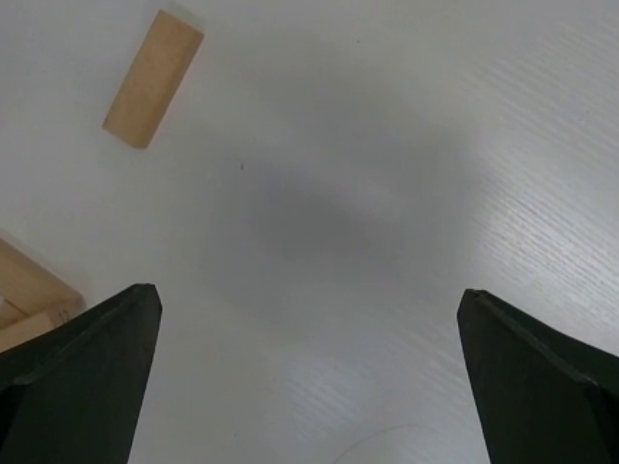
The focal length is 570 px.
The object referred to as the block @ (168,49) is roughly 74 millimetres long.
The width of the block @ (168,49) is 29 millimetres.
